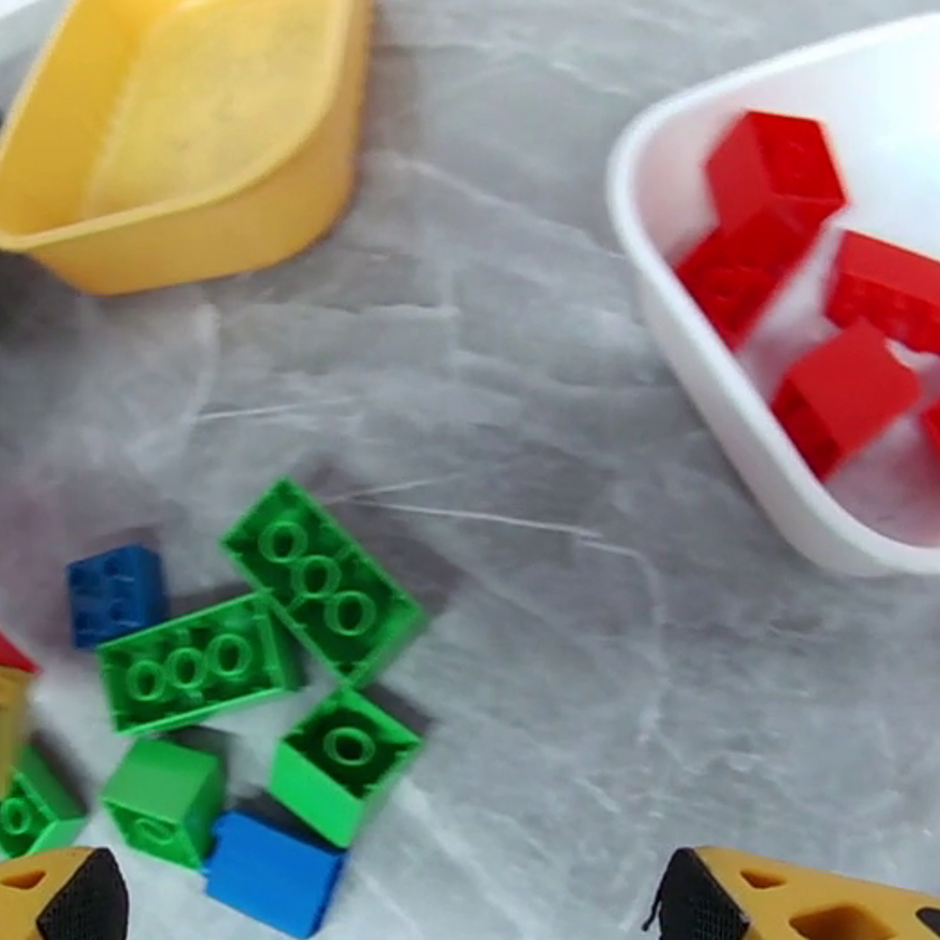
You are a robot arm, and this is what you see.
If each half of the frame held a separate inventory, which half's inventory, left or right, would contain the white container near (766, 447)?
right

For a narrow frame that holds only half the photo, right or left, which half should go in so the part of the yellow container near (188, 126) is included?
left

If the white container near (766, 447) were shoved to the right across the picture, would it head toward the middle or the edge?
the edge

